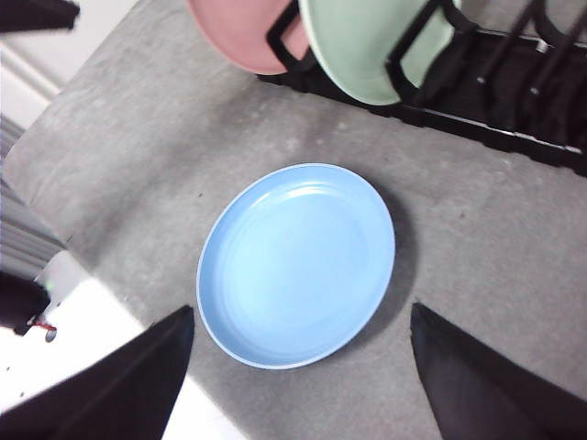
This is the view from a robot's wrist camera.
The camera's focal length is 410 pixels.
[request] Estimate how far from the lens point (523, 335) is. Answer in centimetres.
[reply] 29.7 cm.
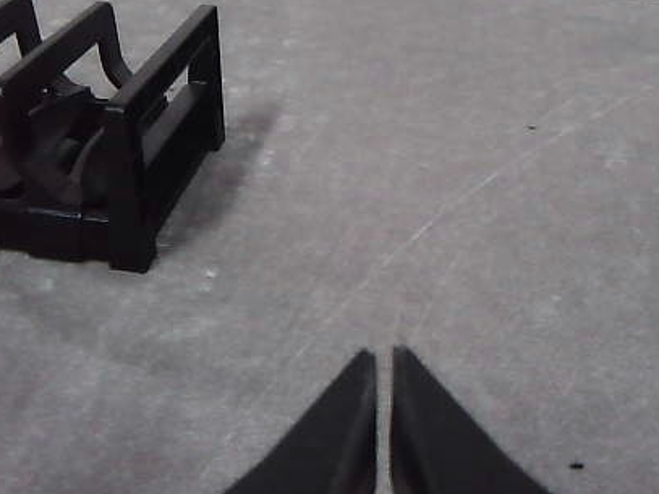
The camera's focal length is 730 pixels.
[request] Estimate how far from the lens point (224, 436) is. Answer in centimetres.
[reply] 25.6 cm.
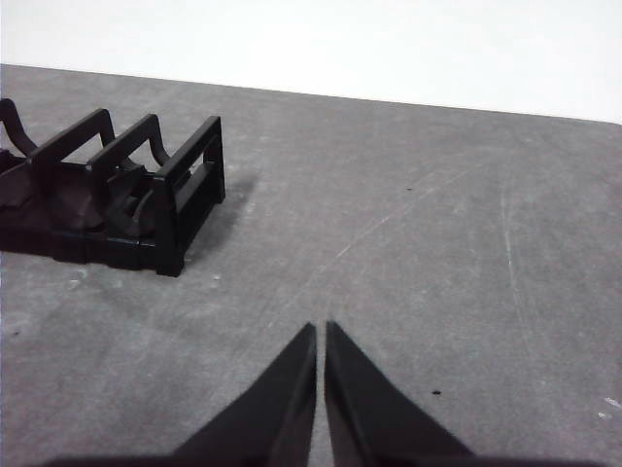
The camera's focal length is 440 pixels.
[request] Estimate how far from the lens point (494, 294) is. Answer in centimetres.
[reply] 32.4 cm.
